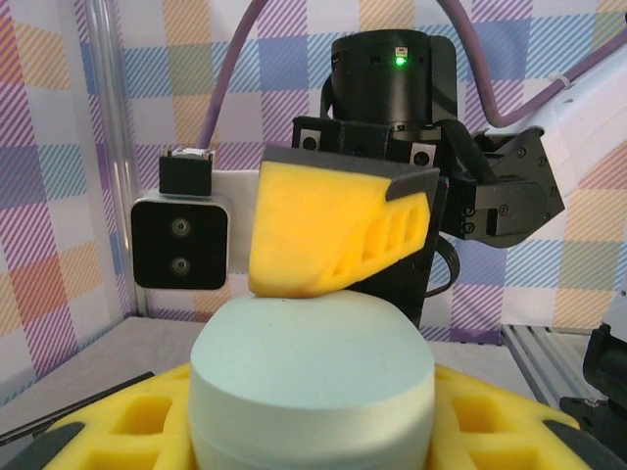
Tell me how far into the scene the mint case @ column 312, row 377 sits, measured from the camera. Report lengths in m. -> 0.055m or so.
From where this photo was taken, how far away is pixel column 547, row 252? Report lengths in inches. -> Estimated at 26.0in.
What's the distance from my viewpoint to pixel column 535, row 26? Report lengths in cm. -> Somewhere near 58.9cm.
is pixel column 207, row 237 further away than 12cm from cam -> yes
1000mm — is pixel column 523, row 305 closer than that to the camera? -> yes
